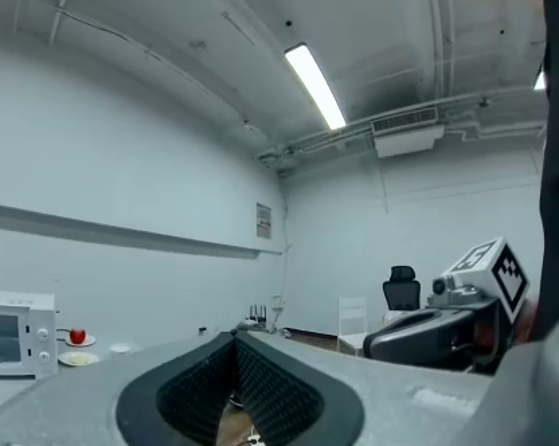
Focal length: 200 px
Question: If I'm looking through this camera, how far away is the spot at [355, 214]? Answer in m. A rough figure will do.
Answer: ~3.4 m

Question: For the spot at [206, 116] and the spot at [132, 87], which is farther from the camera?
Answer: the spot at [206, 116]

Question: Please report the distance between the lens and the spot at [163, 140]. Answer in m. A rough figure will do.
Answer: ~1.8 m

Question: depth of the spot at [337, 124]
Answer in m. A rough figure will do.
Answer: ~2.3 m

Question: distance from camera to the spot at [230, 254]? Answer in m. A rough figure will do.
Answer: ~2.7 m

Question: I need to know: is the spot at [255, 186] over 5 m from the camera?
Answer: no

Question: Estimate, in the real 3D scene, the distance from the spot at [206, 116] to the spot at [255, 186]. Answer in m. A rough figure will do.
Answer: ~1.3 m

